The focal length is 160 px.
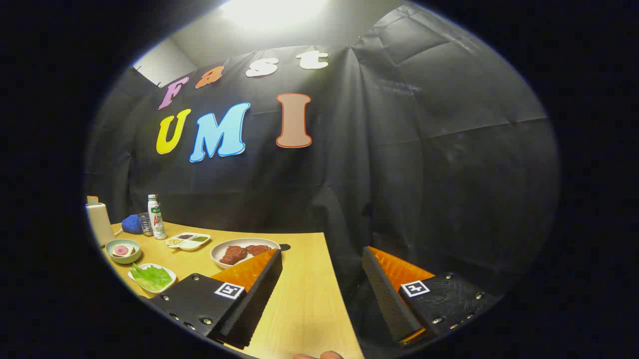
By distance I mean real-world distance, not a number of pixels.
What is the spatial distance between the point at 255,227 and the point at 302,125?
0.563 meters

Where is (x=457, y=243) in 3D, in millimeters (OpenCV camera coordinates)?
(433, 216, 366)

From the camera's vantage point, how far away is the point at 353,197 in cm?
67.1

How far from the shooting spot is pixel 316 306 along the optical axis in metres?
0.206

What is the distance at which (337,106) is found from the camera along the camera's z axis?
68.4 centimetres

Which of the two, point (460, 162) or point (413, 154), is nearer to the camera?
point (460, 162)

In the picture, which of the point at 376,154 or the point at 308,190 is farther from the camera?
the point at 308,190

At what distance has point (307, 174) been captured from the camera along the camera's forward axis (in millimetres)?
708

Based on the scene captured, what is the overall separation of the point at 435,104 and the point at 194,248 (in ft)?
3.407

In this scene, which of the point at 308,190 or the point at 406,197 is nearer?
the point at 406,197

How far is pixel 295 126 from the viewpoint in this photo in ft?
2.209

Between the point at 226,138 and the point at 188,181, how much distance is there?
1.047ft

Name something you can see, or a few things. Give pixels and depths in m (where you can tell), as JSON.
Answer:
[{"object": "white toaster", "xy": [100, 223]}, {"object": "blue cloth", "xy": [132, 224]}, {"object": "wooden table", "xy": [304, 299], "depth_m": 0.228}, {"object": "sliced radish", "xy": [122, 250]}, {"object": "sauce dish", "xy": [188, 241]}, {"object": "small white tray", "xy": [169, 271]}]

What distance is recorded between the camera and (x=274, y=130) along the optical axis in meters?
0.654

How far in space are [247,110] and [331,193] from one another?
59.7cm

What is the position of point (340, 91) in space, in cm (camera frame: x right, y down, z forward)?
(7.9, -53.6, 67.9)

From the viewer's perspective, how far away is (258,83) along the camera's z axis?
645 millimetres

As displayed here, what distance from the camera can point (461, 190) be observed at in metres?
0.384
